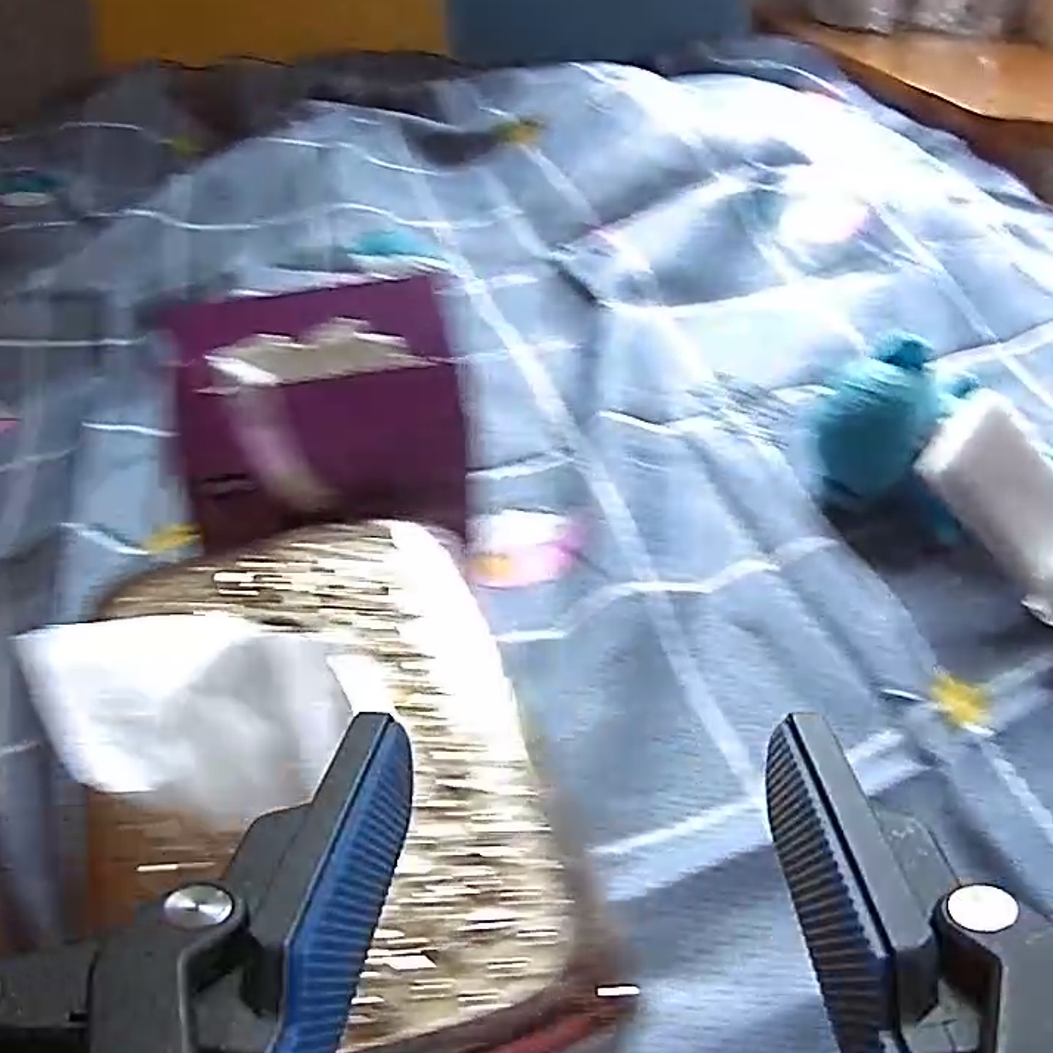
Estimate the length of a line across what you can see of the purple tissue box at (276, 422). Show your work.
Actual size ≈ 9.5 cm
Edges: (173, 432), (465, 405)
Size in the image = √((465 - 173)² + (432 - 405)²) = 293 px
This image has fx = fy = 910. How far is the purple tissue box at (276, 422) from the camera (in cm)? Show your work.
Depth = focal length · actual size / size in the image = 910 · 9.5 / 293 = 29.5 cm
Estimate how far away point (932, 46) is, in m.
1.220
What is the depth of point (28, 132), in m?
0.727
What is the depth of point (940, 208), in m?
0.663
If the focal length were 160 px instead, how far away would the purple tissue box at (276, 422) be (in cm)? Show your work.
Depth = focal length · actual size / size in the image = 160 · 9.5 / 293 = 5.2 cm
